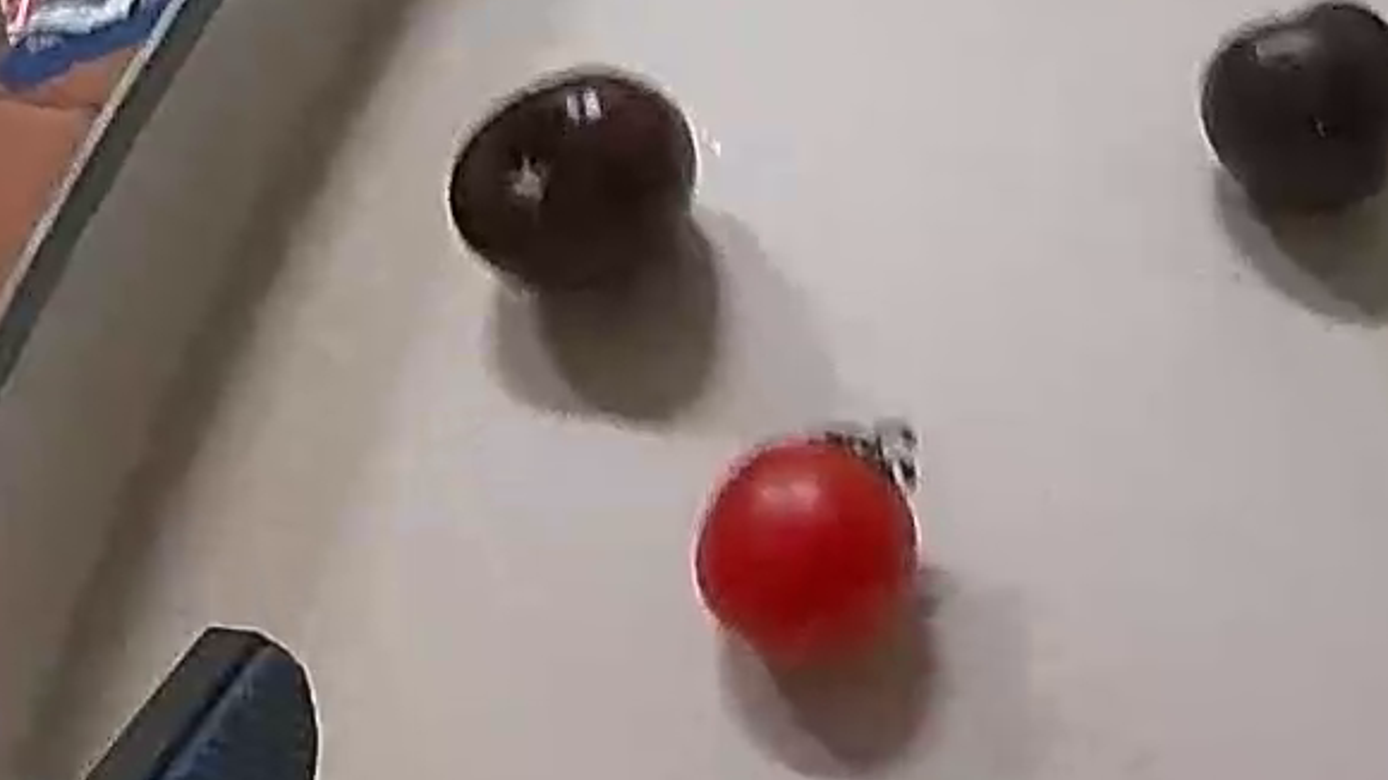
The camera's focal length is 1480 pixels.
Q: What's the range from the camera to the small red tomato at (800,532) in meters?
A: 0.139
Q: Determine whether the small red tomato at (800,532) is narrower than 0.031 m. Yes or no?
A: Yes
